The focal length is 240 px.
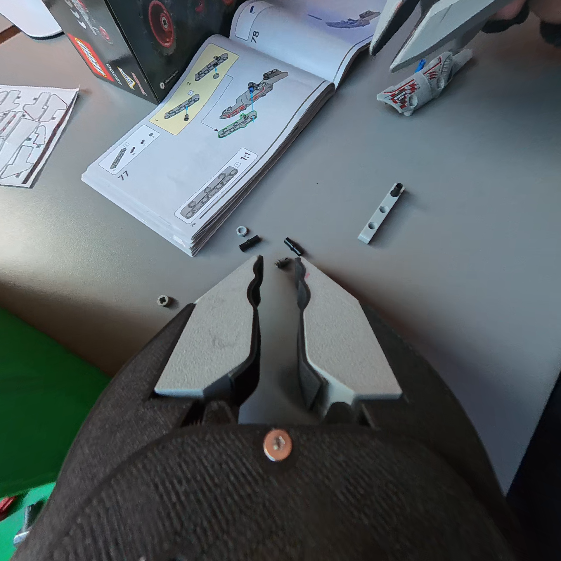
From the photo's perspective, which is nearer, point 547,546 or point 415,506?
point 415,506

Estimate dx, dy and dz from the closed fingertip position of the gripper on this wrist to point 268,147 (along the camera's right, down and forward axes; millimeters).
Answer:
(-9, -91, 37)

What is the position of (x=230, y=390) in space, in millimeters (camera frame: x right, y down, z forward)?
(-14, 32, 68)

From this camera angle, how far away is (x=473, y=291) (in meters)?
0.15

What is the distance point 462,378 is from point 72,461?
17.6 cm

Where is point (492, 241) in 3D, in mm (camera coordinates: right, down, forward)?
(148, -27, 164)

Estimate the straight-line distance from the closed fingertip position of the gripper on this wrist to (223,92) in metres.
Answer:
0.17

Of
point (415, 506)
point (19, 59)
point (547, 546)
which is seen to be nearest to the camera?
point (415, 506)

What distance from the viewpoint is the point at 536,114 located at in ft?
0.65

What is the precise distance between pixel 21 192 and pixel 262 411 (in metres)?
0.26

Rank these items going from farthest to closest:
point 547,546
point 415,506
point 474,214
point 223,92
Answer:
point 223,92, point 474,214, point 547,546, point 415,506

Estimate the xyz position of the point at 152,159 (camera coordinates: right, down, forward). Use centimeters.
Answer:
(-10.6, -10.1, 19.6)

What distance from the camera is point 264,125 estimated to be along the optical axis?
0.640 feet

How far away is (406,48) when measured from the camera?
138mm

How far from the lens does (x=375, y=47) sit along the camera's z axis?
0.486 feet

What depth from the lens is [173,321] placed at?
0.283ft

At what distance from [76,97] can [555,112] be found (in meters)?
0.43

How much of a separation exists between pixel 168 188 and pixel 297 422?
0.615ft

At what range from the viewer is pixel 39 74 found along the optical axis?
24.2 cm

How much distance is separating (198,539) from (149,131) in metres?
0.26

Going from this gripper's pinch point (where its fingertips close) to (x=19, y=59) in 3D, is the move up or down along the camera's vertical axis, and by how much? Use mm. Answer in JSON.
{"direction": "up", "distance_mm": 220}

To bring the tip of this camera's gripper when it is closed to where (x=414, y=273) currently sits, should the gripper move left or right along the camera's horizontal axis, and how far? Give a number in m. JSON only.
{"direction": "right", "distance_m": 0.091}

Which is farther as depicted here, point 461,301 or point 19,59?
point 19,59

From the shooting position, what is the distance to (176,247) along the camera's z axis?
174 mm

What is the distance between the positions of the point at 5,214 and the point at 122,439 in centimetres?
24.4

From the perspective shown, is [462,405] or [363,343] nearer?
[363,343]

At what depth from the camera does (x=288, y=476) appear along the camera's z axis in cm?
4.5
